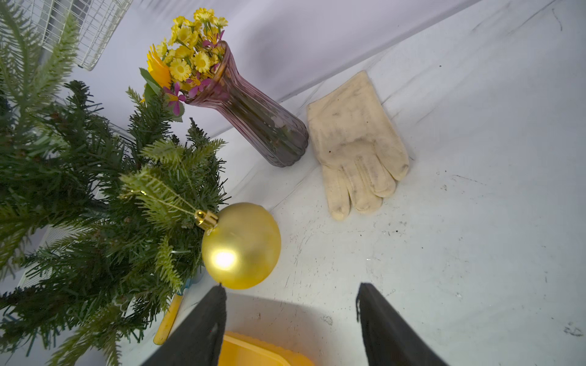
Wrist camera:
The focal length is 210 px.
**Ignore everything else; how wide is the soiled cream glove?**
Something like 5.3 in.

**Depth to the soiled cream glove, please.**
The depth is 13.0 in.

